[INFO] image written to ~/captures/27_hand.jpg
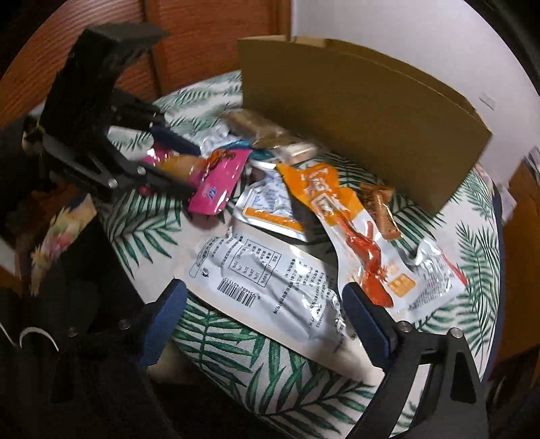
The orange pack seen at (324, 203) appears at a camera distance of 0.167 m.
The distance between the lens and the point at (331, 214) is 0.161 m.
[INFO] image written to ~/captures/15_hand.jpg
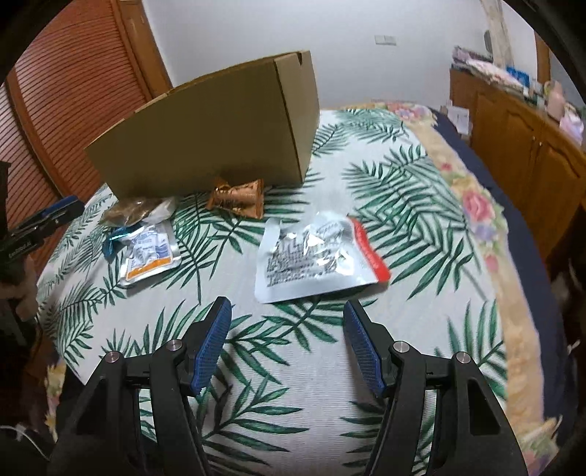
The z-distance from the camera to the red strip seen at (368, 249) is 0.147 m.
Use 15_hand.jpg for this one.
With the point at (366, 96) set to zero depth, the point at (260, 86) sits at -1.429 m.
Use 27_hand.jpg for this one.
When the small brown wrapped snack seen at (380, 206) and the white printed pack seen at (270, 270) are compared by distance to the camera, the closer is the white printed pack.
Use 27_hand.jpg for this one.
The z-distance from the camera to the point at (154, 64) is 0.550 m.
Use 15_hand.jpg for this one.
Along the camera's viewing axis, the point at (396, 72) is 1.319 m out.
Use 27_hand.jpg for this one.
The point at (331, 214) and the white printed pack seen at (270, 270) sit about 0.069 m from each other.
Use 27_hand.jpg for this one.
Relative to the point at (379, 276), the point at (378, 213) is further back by 0.026 m.
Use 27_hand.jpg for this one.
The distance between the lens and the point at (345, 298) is 0.109 m.
